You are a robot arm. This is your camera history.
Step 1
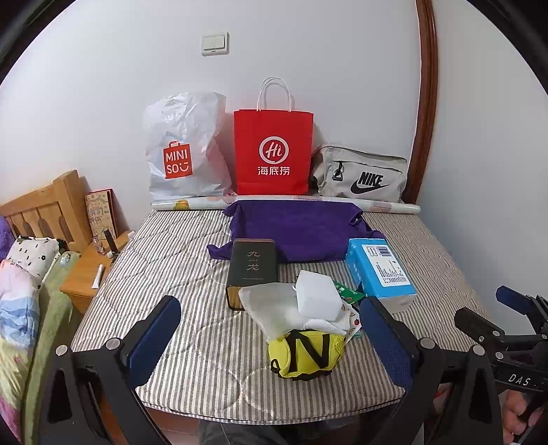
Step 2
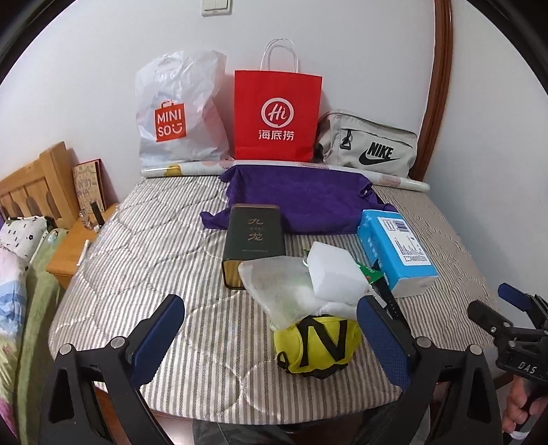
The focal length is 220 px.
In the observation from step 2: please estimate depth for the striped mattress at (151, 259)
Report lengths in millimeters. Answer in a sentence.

From where the picture was taken, the striped mattress at (151, 259) is about 312mm away.

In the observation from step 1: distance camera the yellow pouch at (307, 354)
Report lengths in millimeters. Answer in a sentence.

The z-distance from the camera to the yellow pouch at (307, 354) is 245mm.

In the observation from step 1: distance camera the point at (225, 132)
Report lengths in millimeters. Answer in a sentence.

The image puts the point at (225, 132) at a depth of 613mm.

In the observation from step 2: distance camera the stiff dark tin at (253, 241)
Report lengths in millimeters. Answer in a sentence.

The distance between the lens and the stiff dark tin at (253, 241) is 273mm.

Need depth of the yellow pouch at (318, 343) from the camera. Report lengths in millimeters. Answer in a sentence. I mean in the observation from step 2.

The camera's distance to the yellow pouch at (318, 343) comes out to 202mm.

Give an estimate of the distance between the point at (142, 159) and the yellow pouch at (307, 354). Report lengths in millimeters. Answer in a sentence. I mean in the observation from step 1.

The direct distance between the point at (142, 159) and the yellow pouch at (307, 354) works out to 807mm.

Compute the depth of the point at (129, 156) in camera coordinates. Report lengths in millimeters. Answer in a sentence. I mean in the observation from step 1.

The z-distance from the camera to the point at (129, 156) is 658mm.

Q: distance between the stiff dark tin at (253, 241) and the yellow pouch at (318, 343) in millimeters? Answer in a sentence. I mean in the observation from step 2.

Measured point to point, the stiff dark tin at (253, 241) and the yellow pouch at (318, 343) are 147mm apart.

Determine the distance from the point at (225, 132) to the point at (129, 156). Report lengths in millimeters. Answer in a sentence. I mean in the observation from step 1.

The estimated distance from the point at (129, 156) to the point at (225, 132) is 405mm.

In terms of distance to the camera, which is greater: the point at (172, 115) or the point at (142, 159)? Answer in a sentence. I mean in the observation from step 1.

Depth comparison of the point at (172, 115) and the point at (142, 159): the farther is the point at (142, 159).

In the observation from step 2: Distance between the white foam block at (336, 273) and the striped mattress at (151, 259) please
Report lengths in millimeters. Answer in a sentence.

The real-world distance between the white foam block at (336, 273) and the striped mattress at (151, 259) is approximately 287mm.

